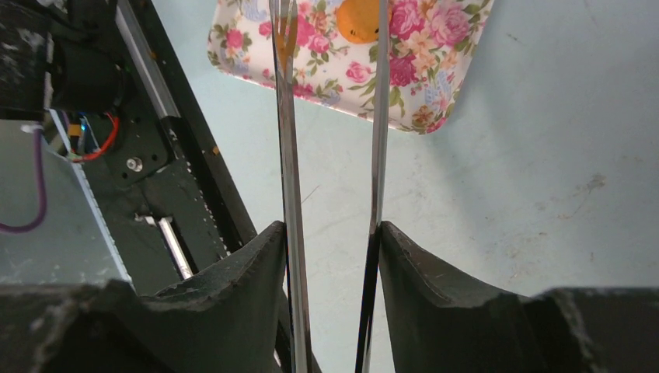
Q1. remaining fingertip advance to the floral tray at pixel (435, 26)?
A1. 17.7 cm.

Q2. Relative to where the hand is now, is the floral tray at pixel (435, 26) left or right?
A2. Right.

